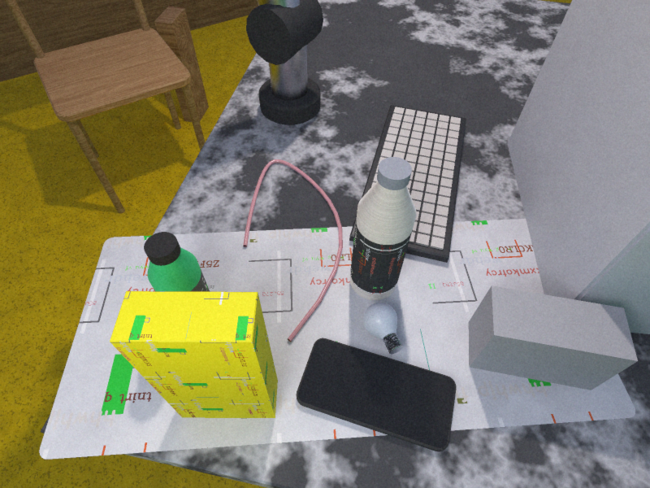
Operator: What's the range from the camera to the phone at (379, 394), in centimetres? No need to be exact.
Robot: about 43 centimetres
Operator: What's the range from the camera to the keyboard at (430, 174), in centimetres? No need to be exact.
Robot: about 62 centimetres
Operator: What's the range from the camera to the bottle at (383, 231), in centimetres? No need to be exact.
Robot: about 40 centimetres
Operator: What's the range from the camera to the bulb at (383, 325), in centimetres? No need to be exact.
Robot: about 45 centimetres
Operator: What's the range from the camera to pixel (360, 60), in centimetres? No need to be exact.
Robot: about 84 centimetres
Operator: What's the range from the camera to pixel (460, 293), in centimetres? No need to be exact.
Robot: about 52 centimetres
Operator: Does the gap between the lens and pixel (483, 271) exceed 100 centimetres?
Robot: no
